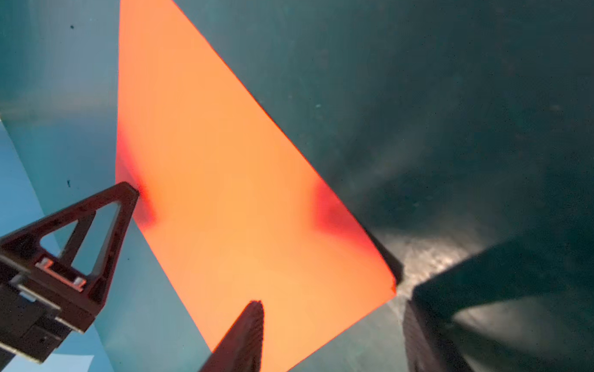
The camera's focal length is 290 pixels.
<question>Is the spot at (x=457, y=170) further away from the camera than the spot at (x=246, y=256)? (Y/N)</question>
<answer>N</answer>
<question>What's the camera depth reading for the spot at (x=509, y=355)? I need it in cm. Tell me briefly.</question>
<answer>It's about 7.6 cm away.</answer>
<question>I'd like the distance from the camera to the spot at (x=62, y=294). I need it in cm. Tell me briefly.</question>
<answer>I'd estimate 19.2 cm.</answer>
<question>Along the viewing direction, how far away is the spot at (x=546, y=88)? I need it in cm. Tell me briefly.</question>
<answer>Looks like 5.1 cm.</answer>
